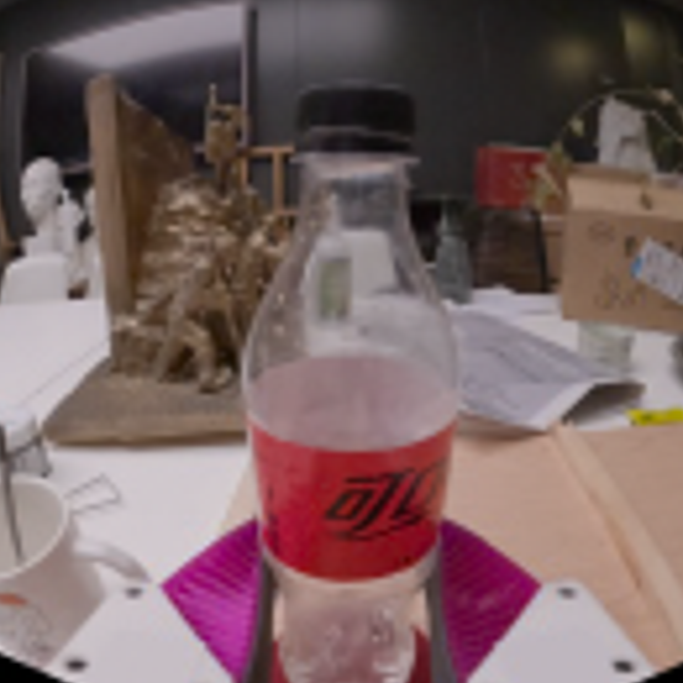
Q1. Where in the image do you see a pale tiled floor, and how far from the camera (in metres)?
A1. I can't spot any pale tiled floor.

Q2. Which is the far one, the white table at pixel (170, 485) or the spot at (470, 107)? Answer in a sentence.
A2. Depth comparison of the white table at pixel (170, 485) and the spot at (470, 107): the farther is the spot at (470, 107).

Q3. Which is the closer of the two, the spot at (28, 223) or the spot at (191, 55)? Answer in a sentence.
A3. Looking at the spot at (28, 223) and the spot at (191, 55), the camera sits closer to the spot at (191, 55).

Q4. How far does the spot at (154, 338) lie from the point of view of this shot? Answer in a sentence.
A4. The distance from the camera to the spot at (154, 338) is 0.48m.

